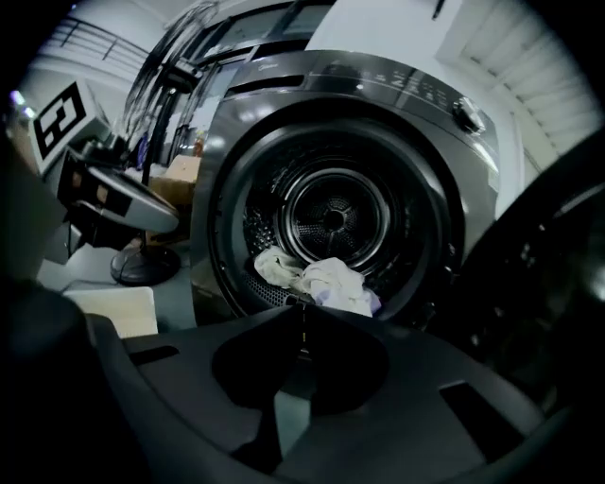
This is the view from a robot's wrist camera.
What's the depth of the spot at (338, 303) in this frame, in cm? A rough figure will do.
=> roughly 23 centimetres
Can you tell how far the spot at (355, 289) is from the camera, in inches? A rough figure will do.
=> roughly 10 inches
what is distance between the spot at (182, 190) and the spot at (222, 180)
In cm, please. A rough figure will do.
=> roughly 96 centimetres
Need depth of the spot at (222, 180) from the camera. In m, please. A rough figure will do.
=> roughly 0.24 metres
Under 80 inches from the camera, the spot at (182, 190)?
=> yep
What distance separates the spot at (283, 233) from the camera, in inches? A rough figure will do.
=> roughly 28 inches
